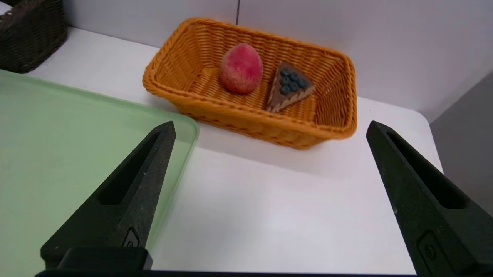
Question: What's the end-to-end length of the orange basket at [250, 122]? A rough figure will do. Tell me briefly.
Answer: The estimate for the length of the orange basket at [250, 122] is 30 cm.

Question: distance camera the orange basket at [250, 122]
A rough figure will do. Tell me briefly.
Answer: The camera is separated from the orange basket at [250, 122] by 36 cm.

